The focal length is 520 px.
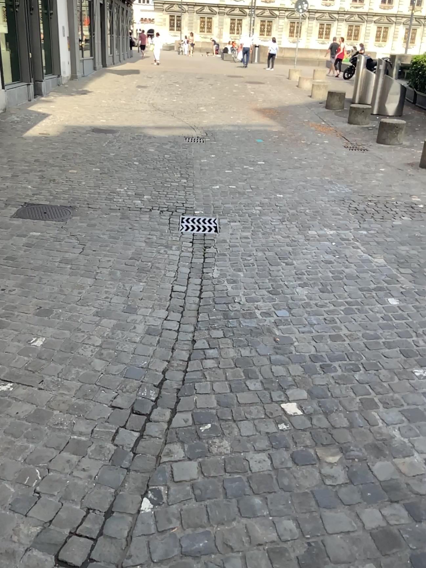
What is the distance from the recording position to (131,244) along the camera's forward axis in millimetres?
4357

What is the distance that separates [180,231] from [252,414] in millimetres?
2574

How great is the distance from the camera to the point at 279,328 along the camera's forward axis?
10.5ft

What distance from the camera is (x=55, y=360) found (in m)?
2.74

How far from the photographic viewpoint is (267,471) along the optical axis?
83.1 inches

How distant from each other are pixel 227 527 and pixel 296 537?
238mm

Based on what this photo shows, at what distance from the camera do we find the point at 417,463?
2.15 meters

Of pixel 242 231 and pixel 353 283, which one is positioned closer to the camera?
pixel 353 283

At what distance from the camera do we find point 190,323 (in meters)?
3.24

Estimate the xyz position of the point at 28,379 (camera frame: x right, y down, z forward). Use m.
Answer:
(-0.90, 0.47, 2.57)

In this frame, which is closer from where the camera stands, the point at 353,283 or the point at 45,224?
the point at 353,283

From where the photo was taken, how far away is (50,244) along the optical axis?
4211mm

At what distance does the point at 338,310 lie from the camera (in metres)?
3.39

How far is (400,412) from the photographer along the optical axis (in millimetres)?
2450

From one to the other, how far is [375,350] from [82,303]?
5.90 ft

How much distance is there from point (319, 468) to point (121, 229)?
3080mm

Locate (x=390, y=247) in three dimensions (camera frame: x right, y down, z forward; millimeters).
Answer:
(1530, -321, 4503)

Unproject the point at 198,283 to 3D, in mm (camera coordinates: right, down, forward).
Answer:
(-106, -2, 3758)

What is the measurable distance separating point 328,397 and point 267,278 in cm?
143

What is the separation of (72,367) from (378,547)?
64.0 inches
